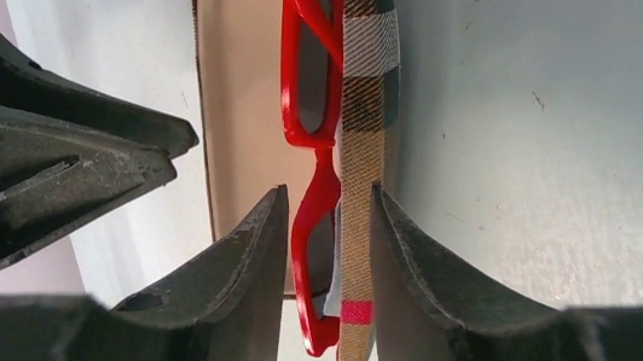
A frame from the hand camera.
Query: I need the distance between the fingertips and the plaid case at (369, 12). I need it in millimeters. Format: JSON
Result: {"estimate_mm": 53}
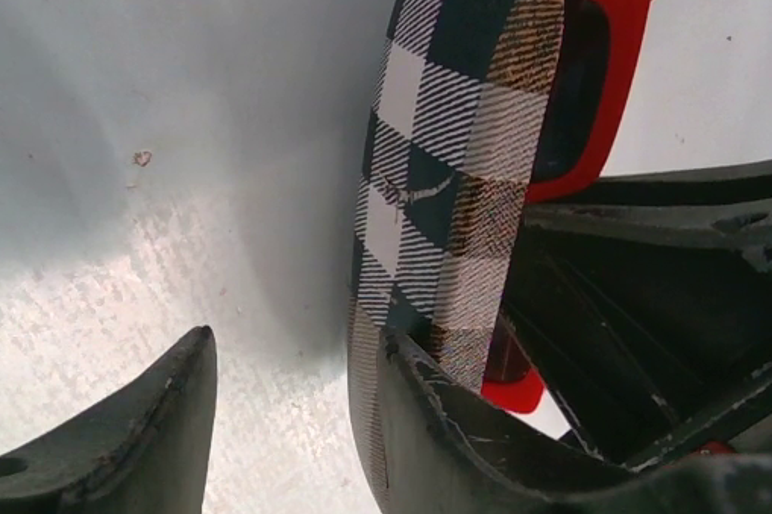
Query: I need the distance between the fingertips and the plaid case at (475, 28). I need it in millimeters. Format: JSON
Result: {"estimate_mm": 76}
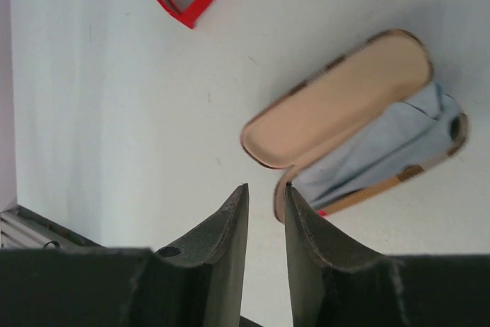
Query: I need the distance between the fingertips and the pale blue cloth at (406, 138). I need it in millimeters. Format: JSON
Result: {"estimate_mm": 145}
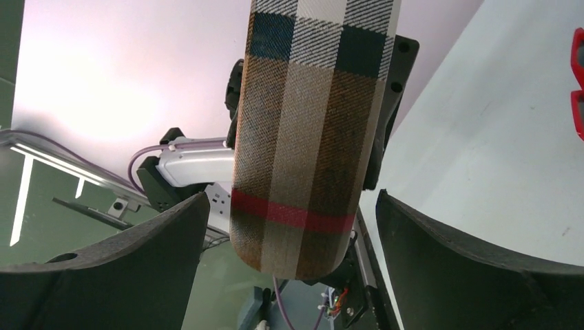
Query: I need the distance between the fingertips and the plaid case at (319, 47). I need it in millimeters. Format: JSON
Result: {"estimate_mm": 74}
